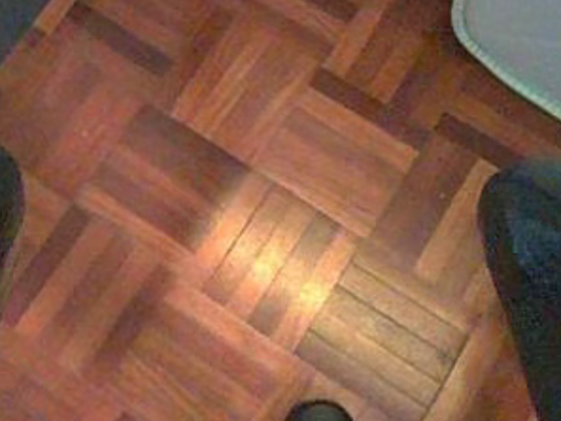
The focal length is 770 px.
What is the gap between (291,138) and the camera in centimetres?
71.7

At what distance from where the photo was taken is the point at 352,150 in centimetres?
71.9

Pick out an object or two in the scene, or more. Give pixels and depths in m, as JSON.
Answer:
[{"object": "parquet floor", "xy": [231, 89], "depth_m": 0.721}]

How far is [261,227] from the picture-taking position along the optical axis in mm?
700

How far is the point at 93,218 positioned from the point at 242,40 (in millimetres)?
220

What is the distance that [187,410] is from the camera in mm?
667

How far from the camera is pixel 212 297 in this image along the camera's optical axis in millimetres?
686

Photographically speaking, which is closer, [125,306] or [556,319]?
[556,319]

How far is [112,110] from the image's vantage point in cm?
70.8

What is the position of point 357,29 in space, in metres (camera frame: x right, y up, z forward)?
(0.073, 0.175, 0.740)

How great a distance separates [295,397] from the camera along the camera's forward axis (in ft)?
2.218

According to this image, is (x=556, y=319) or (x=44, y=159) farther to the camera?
(x=44, y=159)

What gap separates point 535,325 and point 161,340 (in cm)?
60.6

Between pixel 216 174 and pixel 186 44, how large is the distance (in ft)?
0.433

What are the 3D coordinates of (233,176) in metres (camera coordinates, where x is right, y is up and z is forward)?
(-0.045, 0.032, 0.707)

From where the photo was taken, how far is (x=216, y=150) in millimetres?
710

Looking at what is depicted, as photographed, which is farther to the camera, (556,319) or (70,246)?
(70,246)

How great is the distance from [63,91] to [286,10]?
8.98 inches
